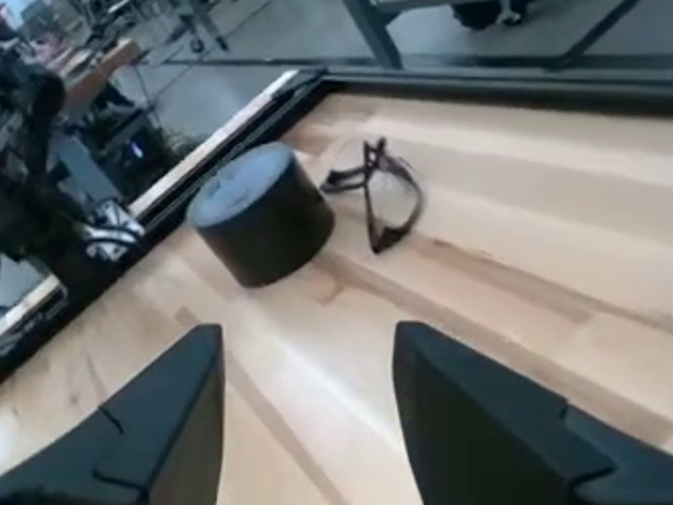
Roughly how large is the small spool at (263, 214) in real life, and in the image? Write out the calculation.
Physical size ≈ 10.0 cm
Edges: (212, 252), (311, 181)
Size in the image = √((311 - 212)² + (252 - 181)²) = 122 px
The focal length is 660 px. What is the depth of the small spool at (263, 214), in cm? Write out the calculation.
Distance = focal length · physical size / size in the image = 660 · 10.0 / 122 = 54.1 cm
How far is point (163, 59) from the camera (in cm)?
488.9
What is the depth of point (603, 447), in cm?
6.5
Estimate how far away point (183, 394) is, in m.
0.08
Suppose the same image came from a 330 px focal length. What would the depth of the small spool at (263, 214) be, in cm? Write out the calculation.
Distance = focal length · physical size / size in the image = 330 · 10.0 / 122 = 27.0 cm
